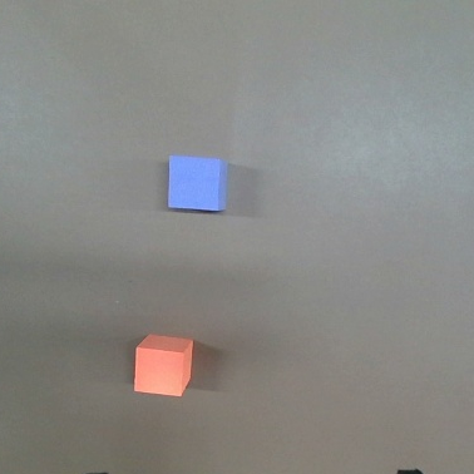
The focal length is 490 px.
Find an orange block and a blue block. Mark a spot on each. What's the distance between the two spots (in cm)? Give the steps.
Orange block: at (162, 356), depth ≈ 62.4 cm
Blue block: at (198, 178), depth ≈ 57.3 cm
Offset across the image ≈ 22.3 cm
Depth offset = 62.4 - 57.3 = 5.1 cm
Straight-line distance = sqrt(offset across the image^2 + depth offset^2) = sqrt(22.3^2 + 5.1^2) = 22.9 cm
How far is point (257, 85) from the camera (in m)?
0.602
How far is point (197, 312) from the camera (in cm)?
67.1
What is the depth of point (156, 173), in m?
0.631
